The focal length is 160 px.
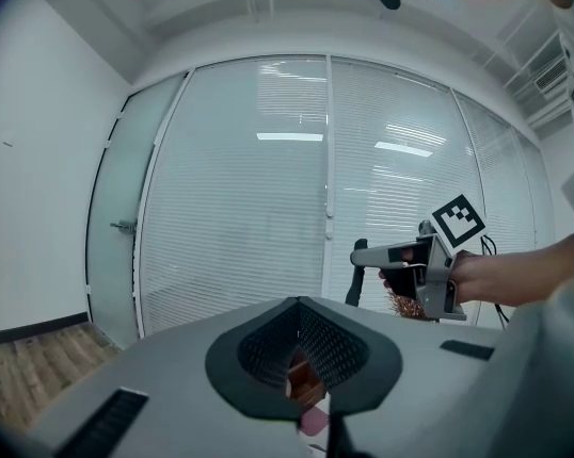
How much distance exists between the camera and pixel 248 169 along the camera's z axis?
2.554ft

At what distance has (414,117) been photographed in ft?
2.351

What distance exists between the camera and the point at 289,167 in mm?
759

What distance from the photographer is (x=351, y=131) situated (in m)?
0.745

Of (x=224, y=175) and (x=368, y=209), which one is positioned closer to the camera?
(x=368, y=209)

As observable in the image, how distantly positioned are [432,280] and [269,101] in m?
1.093

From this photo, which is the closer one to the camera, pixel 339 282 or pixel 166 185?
pixel 339 282

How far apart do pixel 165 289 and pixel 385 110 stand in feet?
5.498

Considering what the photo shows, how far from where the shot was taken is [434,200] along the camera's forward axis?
2.210 ft

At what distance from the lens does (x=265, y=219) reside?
75.1 centimetres

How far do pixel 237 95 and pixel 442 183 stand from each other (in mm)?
1369

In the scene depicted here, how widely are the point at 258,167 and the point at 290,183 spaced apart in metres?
0.186

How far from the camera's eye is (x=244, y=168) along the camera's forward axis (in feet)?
2.562

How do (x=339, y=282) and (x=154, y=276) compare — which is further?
(x=154, y=276)

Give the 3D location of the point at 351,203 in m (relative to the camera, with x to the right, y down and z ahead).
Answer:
(0.304, -0.118, 0.717)

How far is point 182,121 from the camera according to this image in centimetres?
85.5

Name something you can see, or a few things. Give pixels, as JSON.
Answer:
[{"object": "container", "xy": [301, 377]}]

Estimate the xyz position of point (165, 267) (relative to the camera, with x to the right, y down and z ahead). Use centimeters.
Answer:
(-68.2, 22.3, 78.8)
